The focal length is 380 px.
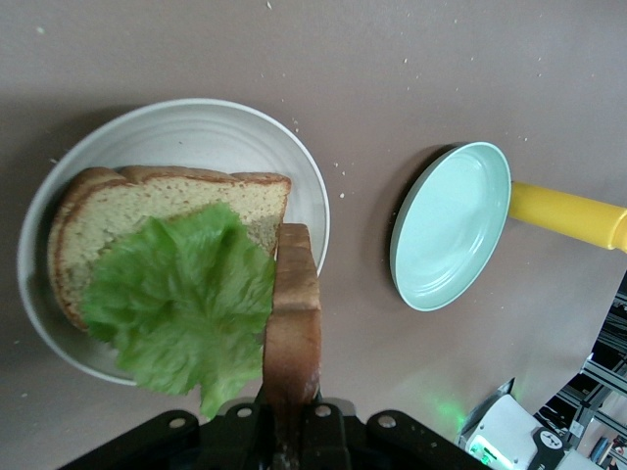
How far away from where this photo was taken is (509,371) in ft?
2.713

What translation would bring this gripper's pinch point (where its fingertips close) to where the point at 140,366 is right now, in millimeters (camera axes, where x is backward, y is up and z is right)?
(-55, -12, -92)

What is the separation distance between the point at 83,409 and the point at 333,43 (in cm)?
32.3

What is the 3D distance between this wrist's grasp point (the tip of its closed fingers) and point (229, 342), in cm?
8.1

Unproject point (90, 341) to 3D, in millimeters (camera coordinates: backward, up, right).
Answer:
(-239, -65, -144)

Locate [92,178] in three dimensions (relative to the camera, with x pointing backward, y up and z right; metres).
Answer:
(-0.207, 0.033, -0.123)

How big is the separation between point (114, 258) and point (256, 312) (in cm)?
8.9

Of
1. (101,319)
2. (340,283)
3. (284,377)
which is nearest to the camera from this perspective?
(284,377)

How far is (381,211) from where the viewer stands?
38.2 centimetres

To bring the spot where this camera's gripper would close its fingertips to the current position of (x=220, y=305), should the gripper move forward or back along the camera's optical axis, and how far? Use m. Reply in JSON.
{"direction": "forward", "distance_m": 0.068}

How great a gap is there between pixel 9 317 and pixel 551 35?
1.940 ft

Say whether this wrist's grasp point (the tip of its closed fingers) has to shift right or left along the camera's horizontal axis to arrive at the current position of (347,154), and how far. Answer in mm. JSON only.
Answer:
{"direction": "right", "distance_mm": 37}

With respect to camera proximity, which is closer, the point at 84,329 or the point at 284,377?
the point at 284,377

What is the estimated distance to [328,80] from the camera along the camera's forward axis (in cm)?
29.2

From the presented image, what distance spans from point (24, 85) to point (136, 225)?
0.287 feet

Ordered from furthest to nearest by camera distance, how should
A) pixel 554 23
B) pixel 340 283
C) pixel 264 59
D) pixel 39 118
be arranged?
1. pixel 554 23
2. pixel 340 283
3. pixel 264 59
4. pixel 39 118

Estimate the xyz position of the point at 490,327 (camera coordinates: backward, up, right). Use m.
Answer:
(-0.662, -0.155, 0.304)

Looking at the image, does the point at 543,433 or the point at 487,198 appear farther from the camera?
the point at 543,433

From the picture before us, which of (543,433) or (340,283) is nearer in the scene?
(340,283)

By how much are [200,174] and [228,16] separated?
3.93 inches

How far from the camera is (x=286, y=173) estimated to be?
0.287m

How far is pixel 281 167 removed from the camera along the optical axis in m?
0.284

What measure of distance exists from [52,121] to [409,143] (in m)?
0.289

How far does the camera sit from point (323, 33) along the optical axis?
0.276m

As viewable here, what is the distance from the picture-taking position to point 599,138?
65.2 cm

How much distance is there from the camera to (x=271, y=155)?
0.900 ft

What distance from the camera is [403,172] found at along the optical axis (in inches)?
14.97
